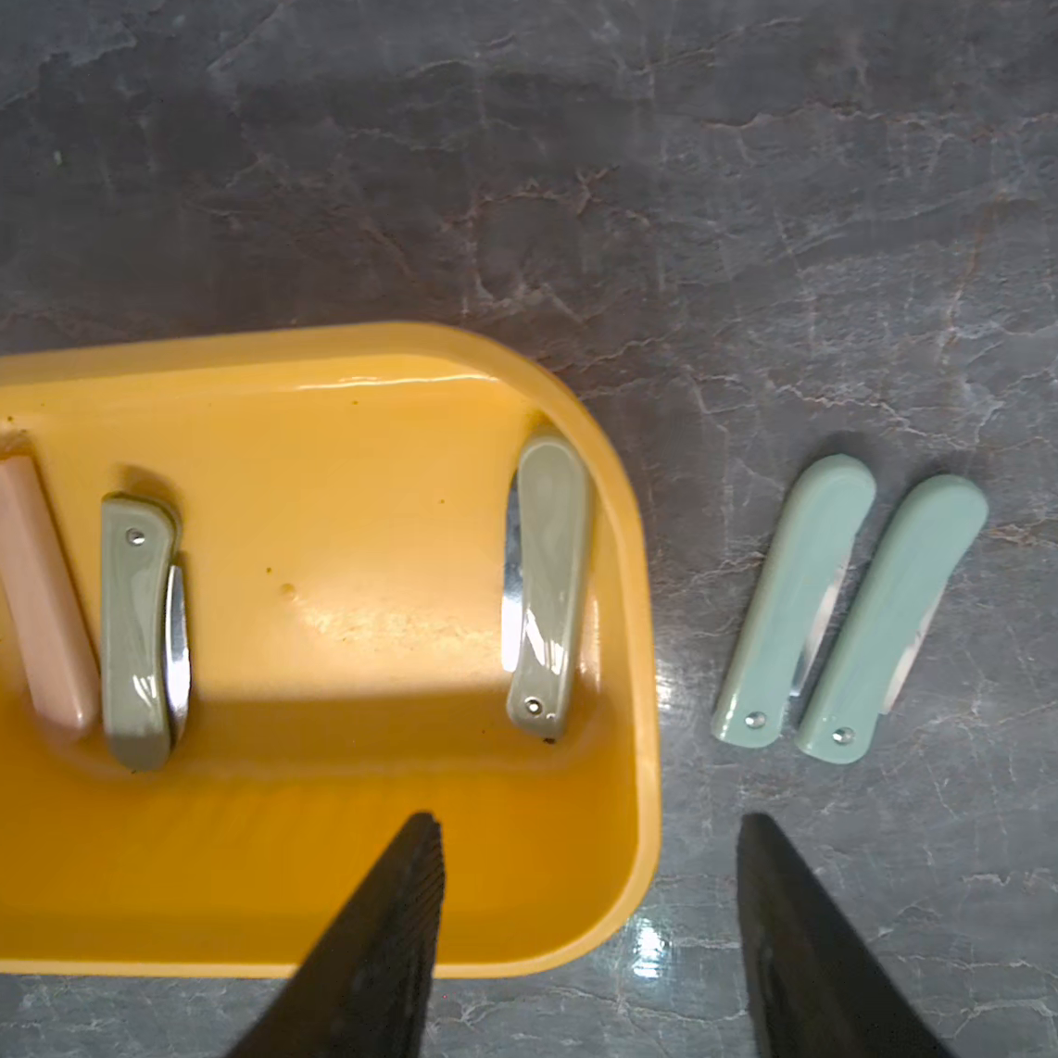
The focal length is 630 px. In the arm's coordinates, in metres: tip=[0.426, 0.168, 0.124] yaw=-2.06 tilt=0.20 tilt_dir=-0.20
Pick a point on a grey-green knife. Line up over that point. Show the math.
Grey-green knife: at (140, 629)
Going straight down, the gripper lands at: (604, 569)
Offset right in the picture ≈ -0.158 m
Offset up in the picture ≈ -0.024 m
Picture right, in the arm's axes = (cos(yaw), sin(yaw)) = (cos(-2.06), sin(-2.06)) = (-0.470, -0.883)
Picture up, in the arm's axes = (-sin(yaw), cos(yaw)) = (0.883, -0.470)
Move = offset right × picture right + offset up × picture up = -0.158 × (-0.470, -0.883) + (-0.024) × (0.883, -0.470) = (0.053, 0.151) m
New position = tip + move = (0.426, 0.168) + (0.053, 0.151) = (0.479, 0.319) m
Distance to move = √(0.053² + 0.151²) = 0.160 m
Lined up already (within 0.02 m)? 0.160 ≥ 0.02, so no
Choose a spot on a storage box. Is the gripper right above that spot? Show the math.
Storage box: at (352, 551)
Going straight down, the gripper lands at: (604, 569)
Offset right in the picture ≈ -0.084 m
Offset up in the picture ≈ 0.002 m
Picture right, in the arm's axes = (cos(yaw), sin(yaw)) = (cos(-2.06), sin(-2.06)) = (-0.470, -0.883)
Picture up, in the arm's axes = (-sin(yaw), cos(yaw)) = (0.883, -0.470)
Move = offset right × picture right + offset up × picture up = -0.084 × (-0.470, -0.883) + 0.002 × (0.883, -0.470) = (0.041, 0.073) m
New position = tip + move = (0.426, 0.168) + (0.041, 0.073) = (0.467, 0.241) m
Distance to move = √(0.041² + 0.073²) = 0.084 m
Lined up (within 0.02 m)? 0.084 ≥ 0.02, so no
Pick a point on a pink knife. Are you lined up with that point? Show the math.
Pink knife: at (34, 594)
Going straight down, the gripper lands at: (604, 569)
Offset right in the picture ≈ -0.192 m
Offset up in the picture ≈ -0.013 m
Picture right, in the arm's axes = (cos(yaw), sin(yaw)) = (cos(-2.06), sin(-2.06)) = (-0.470, -0.883)
Picture up, in the arm's axes = (-sin(yaw), cos(yaw)) = (0.883, -0.470)
Move = offset right × picture right + offset up × picture up = -0.192 × (-0.470, -0.883) + (-0.013) × (0.883, -0.470) = (0.079, 0.176) m
New position = tip + move = (0.426, 0.168) + (0.079, 0.176) = (0.505, 0.344) m
Distance to move = √(0.079² + 0.176²) = 0.193 m
Lined up (within 0.02 m)? 0.193 ≥ 0.02, so no
